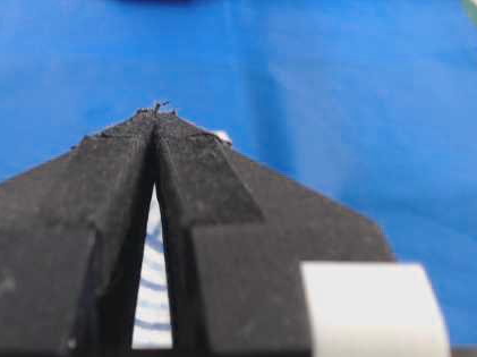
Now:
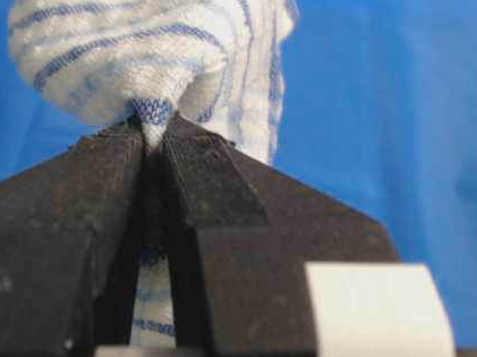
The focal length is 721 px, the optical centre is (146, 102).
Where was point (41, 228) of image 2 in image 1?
on the gripper
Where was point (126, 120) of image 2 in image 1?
moved
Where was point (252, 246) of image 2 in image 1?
on the gripper
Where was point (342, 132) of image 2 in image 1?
hidden
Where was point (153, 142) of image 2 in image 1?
moved
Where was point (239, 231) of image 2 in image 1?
on the gripper
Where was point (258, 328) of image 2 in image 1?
on the gripper
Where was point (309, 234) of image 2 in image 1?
on the gripper
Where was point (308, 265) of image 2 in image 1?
on the gripper
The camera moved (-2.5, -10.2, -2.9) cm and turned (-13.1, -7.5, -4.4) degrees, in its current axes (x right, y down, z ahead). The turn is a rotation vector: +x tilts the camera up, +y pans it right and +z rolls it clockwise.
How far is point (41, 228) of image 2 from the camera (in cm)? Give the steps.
In image 1: it moves with the camera, so can't triangulate
Depth: about 9.3 cm
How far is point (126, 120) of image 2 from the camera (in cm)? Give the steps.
In image 1: it moved, so can't triangulate
Depth: about 14.6 cm
